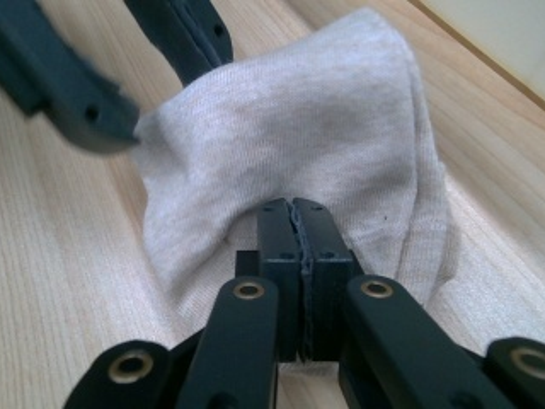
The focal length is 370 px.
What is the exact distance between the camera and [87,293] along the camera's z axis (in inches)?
4.82

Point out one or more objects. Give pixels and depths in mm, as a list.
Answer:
- cloth (298, 128): 82 mm

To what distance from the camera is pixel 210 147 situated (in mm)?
85

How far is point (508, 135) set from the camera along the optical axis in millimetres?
131

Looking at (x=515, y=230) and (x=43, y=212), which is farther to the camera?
(x=43, y=212)

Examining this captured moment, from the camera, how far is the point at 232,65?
86 millimetres

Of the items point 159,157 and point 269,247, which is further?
point 159,157

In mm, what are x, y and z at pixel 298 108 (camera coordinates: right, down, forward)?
(6, -21, 81)

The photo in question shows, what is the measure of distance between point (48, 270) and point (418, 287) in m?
0.120

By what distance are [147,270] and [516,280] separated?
114mm

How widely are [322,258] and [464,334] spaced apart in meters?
0.066

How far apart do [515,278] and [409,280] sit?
0.045 metres

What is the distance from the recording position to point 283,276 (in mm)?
66

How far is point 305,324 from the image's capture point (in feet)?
0.227

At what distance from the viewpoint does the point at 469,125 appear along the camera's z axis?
134 millimetres

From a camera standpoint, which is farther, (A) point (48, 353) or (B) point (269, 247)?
(A) point (48, 353)

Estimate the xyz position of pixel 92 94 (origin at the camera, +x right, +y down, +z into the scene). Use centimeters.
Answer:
(-3.8, -2.3, 7.6)

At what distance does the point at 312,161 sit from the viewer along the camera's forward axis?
0.283ft
